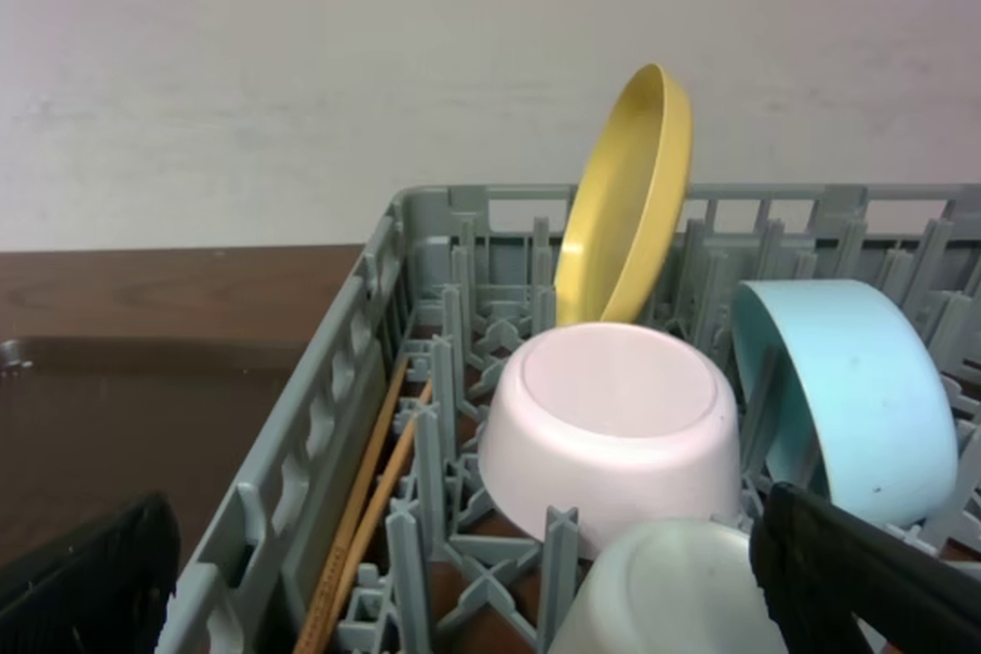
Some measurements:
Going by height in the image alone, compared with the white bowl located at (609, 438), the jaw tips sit lower.
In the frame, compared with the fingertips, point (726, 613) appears lower.
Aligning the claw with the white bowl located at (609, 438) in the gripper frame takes 0.057m right and 0.059m down.
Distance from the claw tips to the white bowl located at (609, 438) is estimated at 0.138m.
